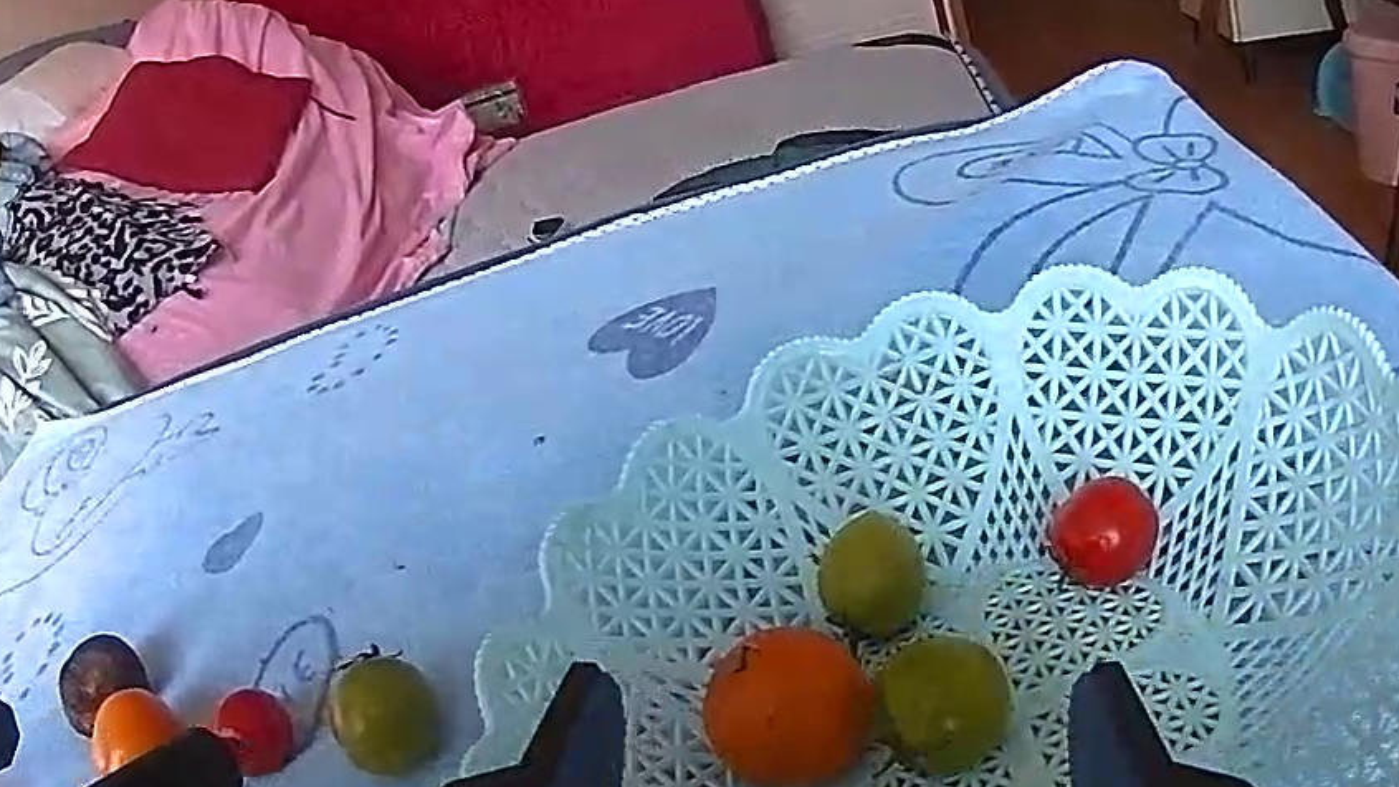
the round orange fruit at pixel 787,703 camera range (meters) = 0.216
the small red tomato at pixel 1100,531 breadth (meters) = 0.027
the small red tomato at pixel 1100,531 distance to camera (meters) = 0.240
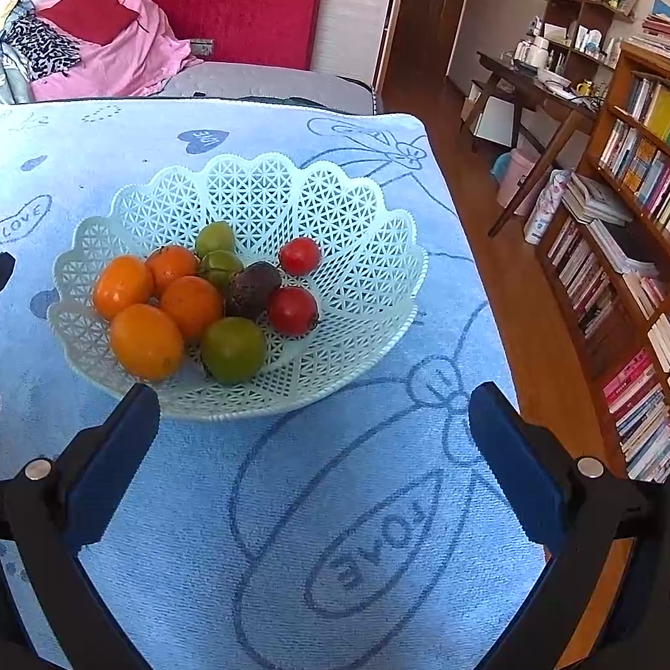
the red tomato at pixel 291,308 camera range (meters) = 0.218
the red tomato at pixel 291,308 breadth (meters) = 0.029
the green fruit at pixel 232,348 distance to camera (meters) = 0.191
